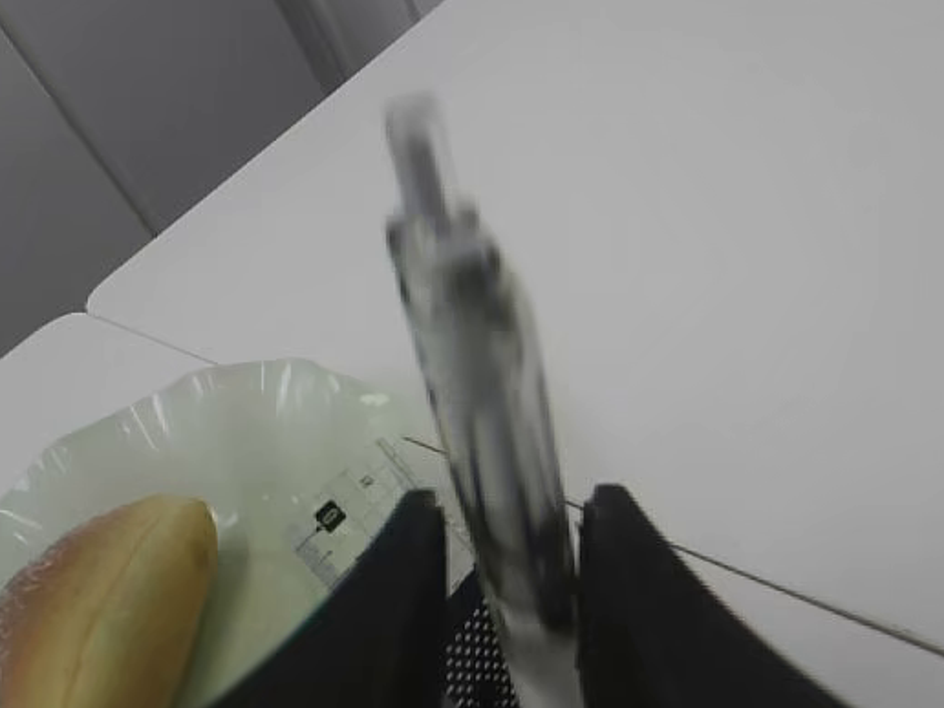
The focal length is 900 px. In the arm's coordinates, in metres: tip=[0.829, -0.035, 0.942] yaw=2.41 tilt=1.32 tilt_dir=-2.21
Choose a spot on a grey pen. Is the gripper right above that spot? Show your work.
Grey pen: pixel (536, 571)
Where the gripper would land: (506, 514)
Error right in the picture ≈ 0.003 m
Error up in the picture ≈ -0.009 m
Picture right, in the arm's axes = (cos(yaw), sin(yaw)) = (cos(2.41), sin(2.41)) = (-0.744, 0.668)
Picture up, in the arm's axes = (-sin(yaw), cos(yaw)) = (-0.668, -0.744)
Move = error right × picture right + error up × picture up = 0.003 × (-0.744, 0.668) + (-0.009) × (-0.668, -0.744) = (0.004, 0.009) m
Target = tip + move = (0.829, -0.035) + (0.004, 0.009) = (0.833, -0.026) m
Distance to move = √(0.004² + 0.009²) = 0.010 m
Lined up (within 0.02 m)? 0.010 < 0.02, so yes
